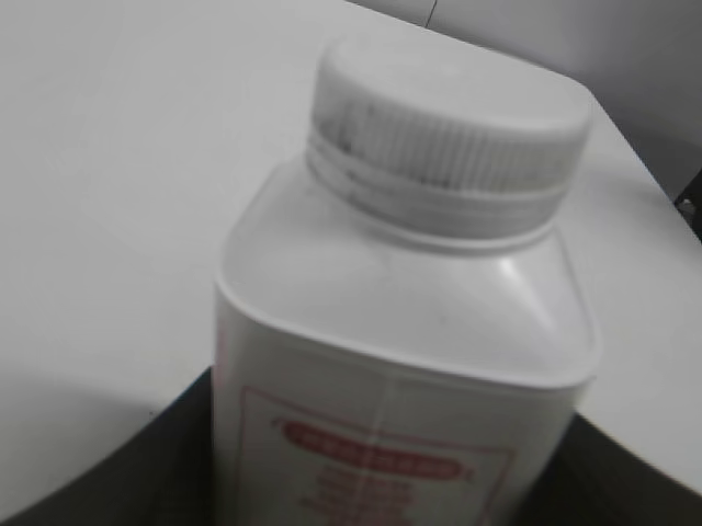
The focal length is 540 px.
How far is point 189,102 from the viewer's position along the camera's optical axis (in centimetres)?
34.7

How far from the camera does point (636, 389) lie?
26.6cm

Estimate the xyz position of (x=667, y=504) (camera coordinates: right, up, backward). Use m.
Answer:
(0.040, -0.033, -0.069)

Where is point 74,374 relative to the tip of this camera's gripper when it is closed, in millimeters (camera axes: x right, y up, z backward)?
(-98, -9, -67)

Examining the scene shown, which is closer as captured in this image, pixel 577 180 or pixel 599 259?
pixel 599 259

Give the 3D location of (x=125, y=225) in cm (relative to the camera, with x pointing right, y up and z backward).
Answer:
(-10.3, 0.9, -24.7)

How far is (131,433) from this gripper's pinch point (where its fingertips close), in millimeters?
97

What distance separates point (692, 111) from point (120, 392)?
780mm

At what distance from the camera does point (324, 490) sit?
0.08 metres

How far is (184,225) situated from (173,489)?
190 millimetres

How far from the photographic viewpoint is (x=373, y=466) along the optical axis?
0.251 ft

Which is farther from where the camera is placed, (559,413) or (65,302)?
(65,302)

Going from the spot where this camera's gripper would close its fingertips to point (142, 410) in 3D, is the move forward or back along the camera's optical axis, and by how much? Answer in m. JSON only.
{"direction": "forward", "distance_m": 0.064}

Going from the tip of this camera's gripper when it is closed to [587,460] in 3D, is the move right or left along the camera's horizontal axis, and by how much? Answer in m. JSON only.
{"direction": "right", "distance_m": 0.032}

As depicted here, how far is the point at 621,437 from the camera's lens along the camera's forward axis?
0.783 feet

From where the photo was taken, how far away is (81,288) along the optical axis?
0.701 feet

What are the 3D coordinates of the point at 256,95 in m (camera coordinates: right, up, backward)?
(-0.067, 0.105, -0.382)

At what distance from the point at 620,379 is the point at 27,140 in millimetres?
317

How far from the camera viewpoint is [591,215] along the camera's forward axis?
1.302 feet

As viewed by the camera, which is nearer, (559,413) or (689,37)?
(559,413)

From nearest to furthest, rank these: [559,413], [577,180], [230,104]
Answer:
[559,413]
[230,104]
[577,180]

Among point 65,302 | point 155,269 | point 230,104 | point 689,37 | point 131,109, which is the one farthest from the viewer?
point 689,37

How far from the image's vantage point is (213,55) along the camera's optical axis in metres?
0.41

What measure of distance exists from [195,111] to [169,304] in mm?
164

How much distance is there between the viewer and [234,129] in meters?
0.34

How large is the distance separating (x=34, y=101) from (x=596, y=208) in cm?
37.8
